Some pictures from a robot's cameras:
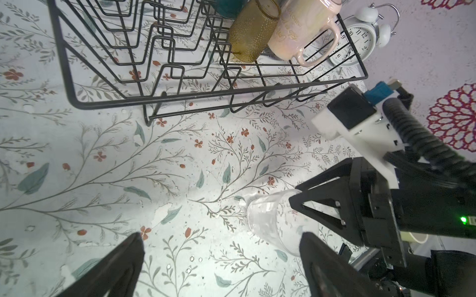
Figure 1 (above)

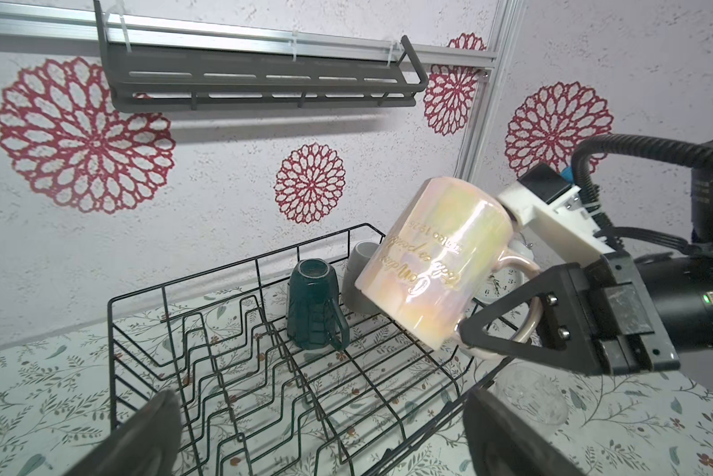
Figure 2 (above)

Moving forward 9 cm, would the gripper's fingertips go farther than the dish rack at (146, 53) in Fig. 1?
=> no
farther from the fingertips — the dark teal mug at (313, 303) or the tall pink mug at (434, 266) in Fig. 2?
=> the dark teal mug
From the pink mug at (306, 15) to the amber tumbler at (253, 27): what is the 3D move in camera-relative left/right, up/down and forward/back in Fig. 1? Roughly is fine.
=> 9 cm left, 3 cm down, 2 cm back
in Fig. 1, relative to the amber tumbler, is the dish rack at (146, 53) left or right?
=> left
